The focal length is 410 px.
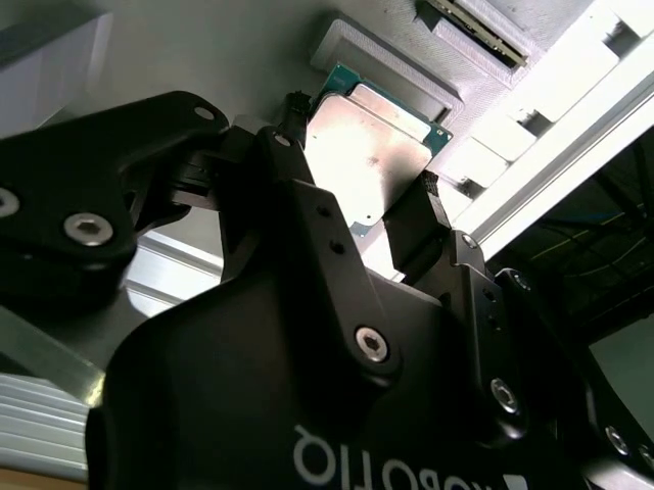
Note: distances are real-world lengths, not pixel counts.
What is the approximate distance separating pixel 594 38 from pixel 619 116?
38 millimetres

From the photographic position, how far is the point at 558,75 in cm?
16.3

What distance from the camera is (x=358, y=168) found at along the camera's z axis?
0.499ft

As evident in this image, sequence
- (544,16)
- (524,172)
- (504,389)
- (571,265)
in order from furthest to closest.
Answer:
(571,265) → (524,172) → (544,16) → (504,389)

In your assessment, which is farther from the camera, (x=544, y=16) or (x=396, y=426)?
(x=544, y=16)

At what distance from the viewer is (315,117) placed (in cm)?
14.5

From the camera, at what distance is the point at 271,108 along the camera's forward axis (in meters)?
0.169

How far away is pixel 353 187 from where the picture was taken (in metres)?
0.156

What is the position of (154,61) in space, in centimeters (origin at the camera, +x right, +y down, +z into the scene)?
(-6.6, -7.0, 15.5)

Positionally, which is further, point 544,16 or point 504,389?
point 544,16

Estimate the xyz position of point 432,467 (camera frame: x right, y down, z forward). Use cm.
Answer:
(1.8, 3.8, 6.8)

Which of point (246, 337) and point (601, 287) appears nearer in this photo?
point (246, 337)

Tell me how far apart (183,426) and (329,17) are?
0.460 ft

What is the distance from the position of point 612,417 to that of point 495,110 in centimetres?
12.3

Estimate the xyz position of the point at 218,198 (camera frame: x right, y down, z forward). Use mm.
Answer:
(-31, -13, 119)

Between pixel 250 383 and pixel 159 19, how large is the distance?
5.51 inches

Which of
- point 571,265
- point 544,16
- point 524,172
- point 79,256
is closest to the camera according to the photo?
point 79,256

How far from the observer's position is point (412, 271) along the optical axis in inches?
5.63

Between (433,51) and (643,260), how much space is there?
1565 mm

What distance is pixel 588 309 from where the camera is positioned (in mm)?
1453

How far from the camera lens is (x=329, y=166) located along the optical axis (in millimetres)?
150

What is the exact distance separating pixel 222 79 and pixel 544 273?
1.447m

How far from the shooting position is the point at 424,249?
14.4 centimetres
